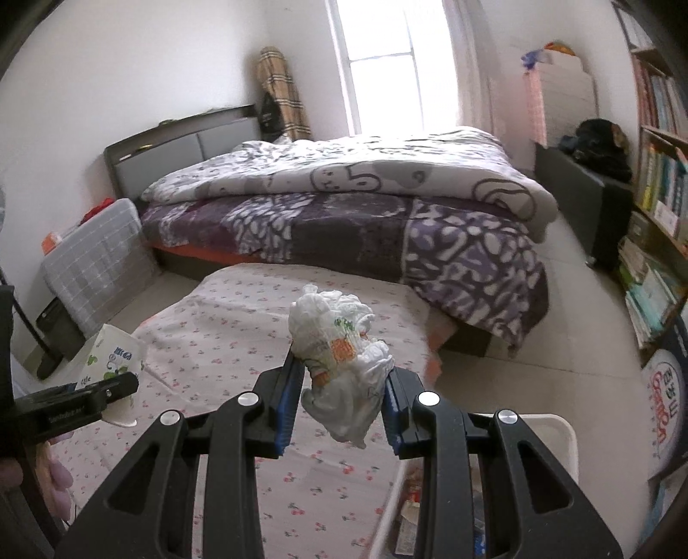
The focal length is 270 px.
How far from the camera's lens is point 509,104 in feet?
4.742

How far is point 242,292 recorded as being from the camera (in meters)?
0.531

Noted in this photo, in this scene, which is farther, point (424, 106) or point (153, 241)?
point (424, 106)

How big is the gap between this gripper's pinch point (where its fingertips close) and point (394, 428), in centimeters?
5.9

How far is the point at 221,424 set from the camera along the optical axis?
0.209ft

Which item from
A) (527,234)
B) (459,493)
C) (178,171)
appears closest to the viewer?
(459,493)

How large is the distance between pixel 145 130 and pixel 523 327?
2.228 meters

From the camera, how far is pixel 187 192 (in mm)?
1117

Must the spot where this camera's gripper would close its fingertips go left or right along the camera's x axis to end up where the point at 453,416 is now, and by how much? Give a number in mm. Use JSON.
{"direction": "right", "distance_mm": 33}

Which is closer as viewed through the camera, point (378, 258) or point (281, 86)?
point (378, 258)

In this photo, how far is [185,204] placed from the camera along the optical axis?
1073 mm

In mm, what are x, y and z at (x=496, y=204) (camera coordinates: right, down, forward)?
(337, -171, 474)

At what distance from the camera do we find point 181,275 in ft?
4.096

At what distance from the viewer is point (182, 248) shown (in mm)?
981

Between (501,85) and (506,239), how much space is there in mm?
2090

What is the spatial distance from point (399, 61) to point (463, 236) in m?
2.390

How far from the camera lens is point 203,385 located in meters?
0.352

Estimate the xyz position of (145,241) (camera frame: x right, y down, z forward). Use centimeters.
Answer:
(-107.8, -24.3, 118.3)

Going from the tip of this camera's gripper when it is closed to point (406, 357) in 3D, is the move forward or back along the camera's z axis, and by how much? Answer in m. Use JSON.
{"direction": "forward", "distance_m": 0.212}

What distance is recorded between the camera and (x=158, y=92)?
49.39 inches

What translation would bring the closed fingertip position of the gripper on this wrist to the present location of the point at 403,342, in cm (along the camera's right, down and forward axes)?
(9.0, 4.5, 23.3)

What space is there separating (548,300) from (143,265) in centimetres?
172.7

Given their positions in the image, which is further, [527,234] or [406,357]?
[527,234]

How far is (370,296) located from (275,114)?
7.855 feet

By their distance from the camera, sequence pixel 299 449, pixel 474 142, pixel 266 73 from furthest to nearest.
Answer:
pixel 266 73, pixel 474 142, pixel 299 449

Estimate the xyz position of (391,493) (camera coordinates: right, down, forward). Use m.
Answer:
(0.053, 0.209, 0.201)

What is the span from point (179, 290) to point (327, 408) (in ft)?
4.284
